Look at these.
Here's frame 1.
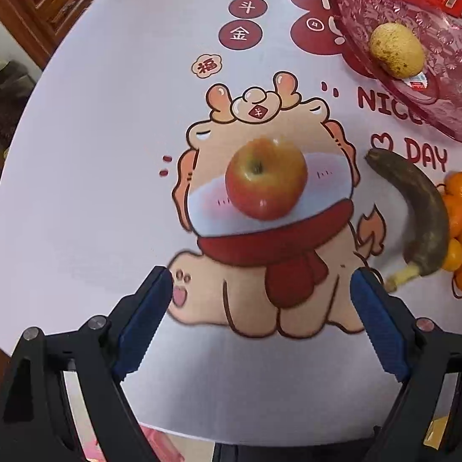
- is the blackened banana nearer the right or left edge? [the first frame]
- right
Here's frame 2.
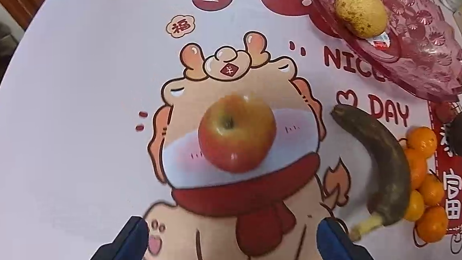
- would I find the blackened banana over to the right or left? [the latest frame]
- right
